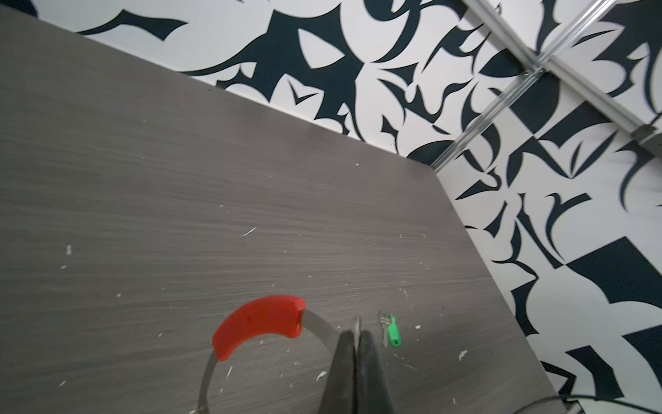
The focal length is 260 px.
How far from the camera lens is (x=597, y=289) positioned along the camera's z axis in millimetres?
559

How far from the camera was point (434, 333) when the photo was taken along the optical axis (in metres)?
0.474

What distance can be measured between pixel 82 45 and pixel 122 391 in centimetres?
50.3

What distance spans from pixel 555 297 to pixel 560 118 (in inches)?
18.05

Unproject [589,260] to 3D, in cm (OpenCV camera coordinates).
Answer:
(63.6, 12.4, 57.6)

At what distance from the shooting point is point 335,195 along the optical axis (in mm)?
563

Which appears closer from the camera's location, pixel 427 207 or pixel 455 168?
pixel 427 207

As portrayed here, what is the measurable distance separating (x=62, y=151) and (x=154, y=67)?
248 mm

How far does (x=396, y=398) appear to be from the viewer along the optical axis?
370 mm

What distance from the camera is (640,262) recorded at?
0.504 m

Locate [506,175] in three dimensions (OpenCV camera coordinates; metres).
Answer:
(0.559, -0.094, 0.765)

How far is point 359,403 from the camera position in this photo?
0.067 meters

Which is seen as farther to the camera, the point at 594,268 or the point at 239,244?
the point at 594,268

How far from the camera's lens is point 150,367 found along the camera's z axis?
0.894ft

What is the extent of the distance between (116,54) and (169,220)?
0.336 meters

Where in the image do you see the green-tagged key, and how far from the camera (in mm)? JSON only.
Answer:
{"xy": [392, 331], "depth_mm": 430}

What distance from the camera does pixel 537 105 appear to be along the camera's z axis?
712 mm

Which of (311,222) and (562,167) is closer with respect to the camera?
(311,222)

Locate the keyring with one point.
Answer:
(204,382)
